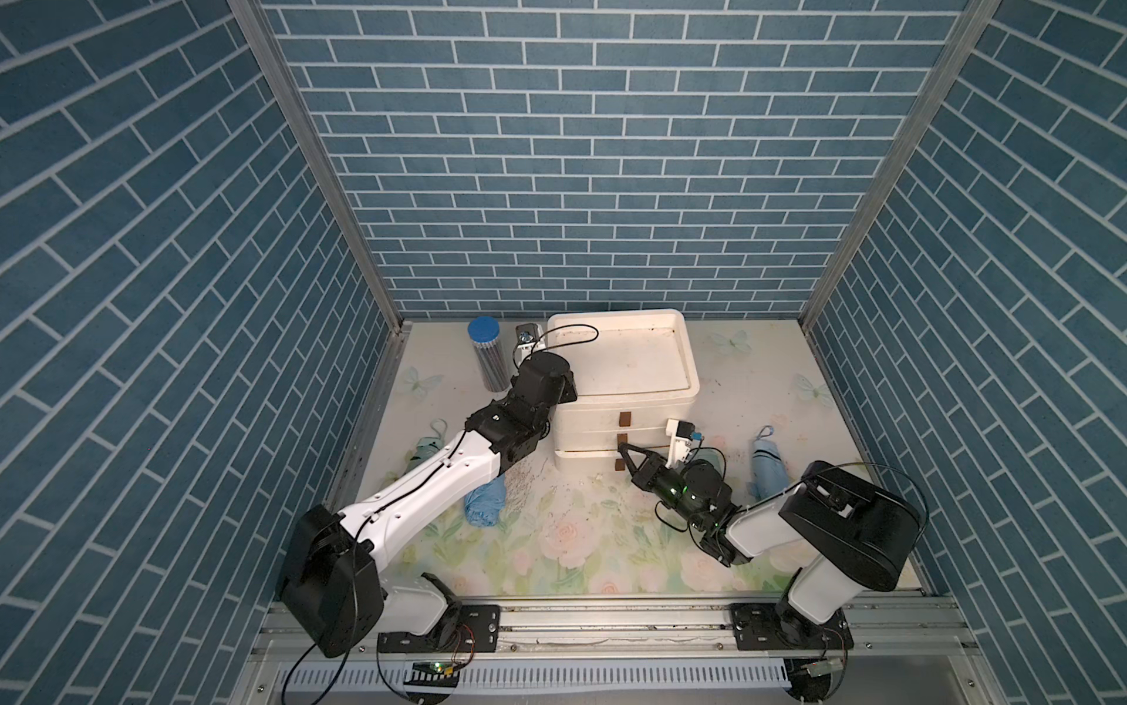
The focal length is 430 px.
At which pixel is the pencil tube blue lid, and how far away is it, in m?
(484, 331), 0.933 m
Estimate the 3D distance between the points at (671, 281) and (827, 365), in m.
0.495
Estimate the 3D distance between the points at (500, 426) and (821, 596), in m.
0.492
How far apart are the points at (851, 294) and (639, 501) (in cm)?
74.2
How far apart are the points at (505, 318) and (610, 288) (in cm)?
33.0
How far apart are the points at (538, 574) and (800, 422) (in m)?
0.695
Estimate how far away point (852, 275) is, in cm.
107.9
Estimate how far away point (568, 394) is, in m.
0.724
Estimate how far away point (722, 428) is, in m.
1.019
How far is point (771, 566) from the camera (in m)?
0.828
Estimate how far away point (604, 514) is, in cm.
89.0
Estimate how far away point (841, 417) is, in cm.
105.3
